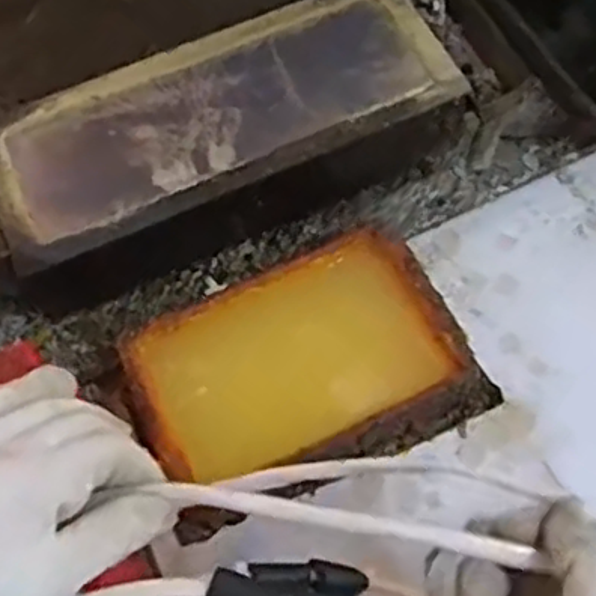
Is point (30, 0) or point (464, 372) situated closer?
point (464, 372)

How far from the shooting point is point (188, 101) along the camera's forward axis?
0.644 meters

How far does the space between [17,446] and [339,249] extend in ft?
0.868

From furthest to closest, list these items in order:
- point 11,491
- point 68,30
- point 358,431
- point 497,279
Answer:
1. point 68,30
2. point 497,279
3. point 358,431
4. point 11,491

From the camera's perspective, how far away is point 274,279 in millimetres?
594

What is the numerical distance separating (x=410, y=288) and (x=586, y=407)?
15.0 cm

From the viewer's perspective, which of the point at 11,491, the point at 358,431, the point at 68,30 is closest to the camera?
the point at 11,491

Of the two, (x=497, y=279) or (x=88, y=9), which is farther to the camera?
(x=88, y=9)

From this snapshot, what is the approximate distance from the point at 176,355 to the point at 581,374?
0.282m

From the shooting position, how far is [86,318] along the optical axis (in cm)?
65.9

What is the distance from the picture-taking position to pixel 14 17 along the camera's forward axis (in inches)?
31.69

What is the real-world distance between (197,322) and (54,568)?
0.228 m

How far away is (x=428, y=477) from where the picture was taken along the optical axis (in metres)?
0.585

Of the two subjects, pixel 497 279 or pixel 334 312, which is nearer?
pixel 334 312

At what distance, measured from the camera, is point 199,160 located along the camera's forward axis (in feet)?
2.021

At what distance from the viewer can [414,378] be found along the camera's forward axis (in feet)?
1.785

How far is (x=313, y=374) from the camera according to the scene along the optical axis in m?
0.562

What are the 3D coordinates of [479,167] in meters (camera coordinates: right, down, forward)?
(0.146, -0.105, 0.687)

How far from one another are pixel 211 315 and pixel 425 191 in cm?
20.8

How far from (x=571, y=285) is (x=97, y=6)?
0.500 meters

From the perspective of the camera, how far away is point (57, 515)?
15.74 inches

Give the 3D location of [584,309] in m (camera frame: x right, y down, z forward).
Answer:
(0.212, 0.009, 0.632)

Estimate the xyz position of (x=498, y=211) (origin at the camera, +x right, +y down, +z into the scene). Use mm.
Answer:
(158, -68, 671)
